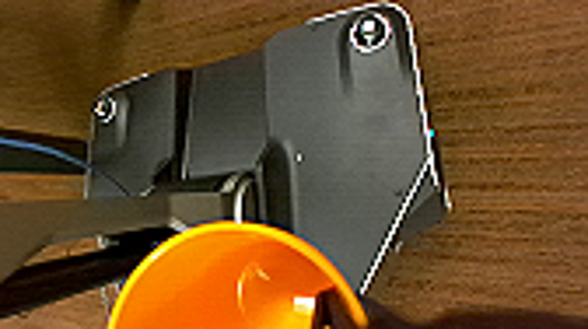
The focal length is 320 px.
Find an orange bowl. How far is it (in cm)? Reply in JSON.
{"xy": [236, 281], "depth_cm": 16.2}
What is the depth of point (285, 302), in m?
0.164
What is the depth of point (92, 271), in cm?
28.8
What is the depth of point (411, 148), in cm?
41.0
